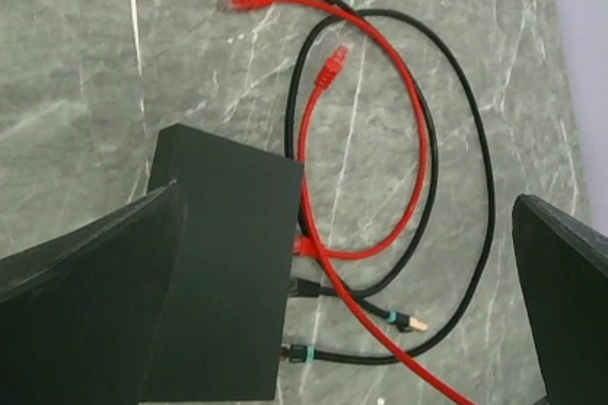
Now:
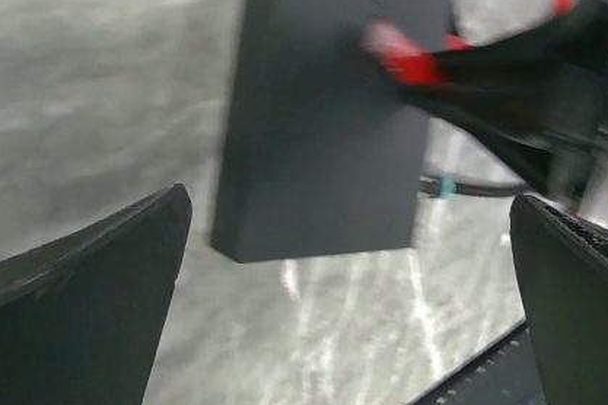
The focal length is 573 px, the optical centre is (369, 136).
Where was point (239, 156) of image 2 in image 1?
hidden
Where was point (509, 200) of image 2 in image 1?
[379, 367]
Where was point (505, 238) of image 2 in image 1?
[381, 401]
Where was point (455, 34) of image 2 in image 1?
[308, 235]
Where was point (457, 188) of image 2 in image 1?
[321, 355]
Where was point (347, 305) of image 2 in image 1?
out of view
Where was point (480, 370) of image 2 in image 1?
out of view
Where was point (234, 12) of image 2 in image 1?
hidden
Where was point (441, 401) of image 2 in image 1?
out of view
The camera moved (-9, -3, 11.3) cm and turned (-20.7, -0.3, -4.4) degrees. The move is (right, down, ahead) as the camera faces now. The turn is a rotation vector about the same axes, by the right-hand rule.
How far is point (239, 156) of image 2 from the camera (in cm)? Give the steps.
Match in image 1: hidden, so can't triangulate
Depth ≈ 21.8 cm
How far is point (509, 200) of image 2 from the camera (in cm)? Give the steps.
Match in image 1: (379, 367)
Lens distortion: small
Without the rotation = (379, 367) rotated by (20.7, 0.3, 4.4) degrees = (372, 149)
Disparity in x = 372 - 509 = -137 px
Pixels from centre = 372 - 369 = 3 px
Depth = (focal length × move right - pixels from centre × move ahead) / disparity = (573 × (-9) - 3 × 11.3) / (-137) = (-5157 - 33.9) / (-137) = -5190.9 / (-137) = 37.9 cm
